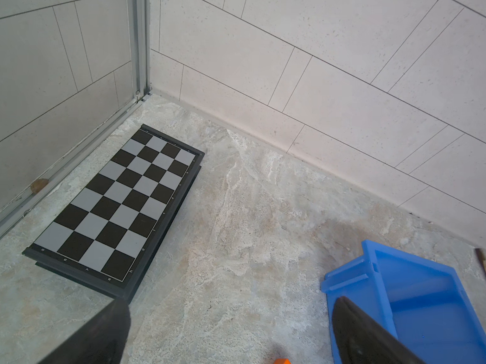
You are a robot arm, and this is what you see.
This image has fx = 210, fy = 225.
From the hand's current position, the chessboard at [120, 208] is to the left.
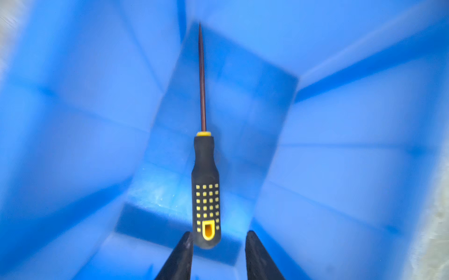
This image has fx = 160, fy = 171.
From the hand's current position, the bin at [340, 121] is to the right.
